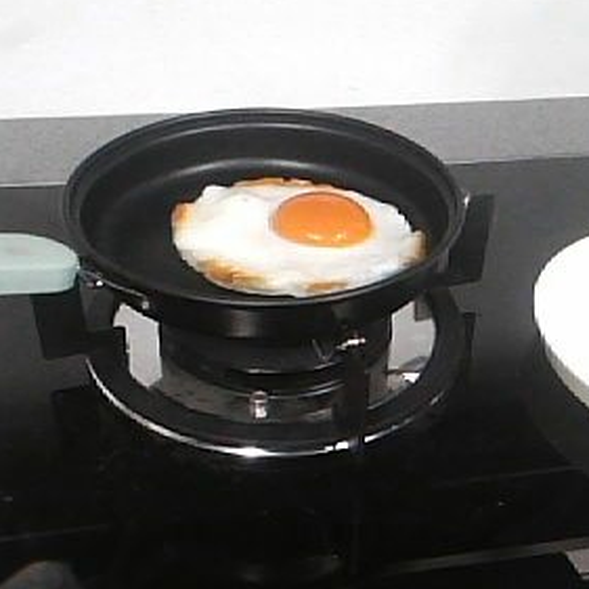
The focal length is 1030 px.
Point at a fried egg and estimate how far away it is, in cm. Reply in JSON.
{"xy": [298, 233], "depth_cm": 43.6}
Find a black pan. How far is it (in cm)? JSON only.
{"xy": [131, 210], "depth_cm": 45.9}
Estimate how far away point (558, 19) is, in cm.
72.2
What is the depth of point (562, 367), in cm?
46.2
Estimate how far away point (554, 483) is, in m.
0.43
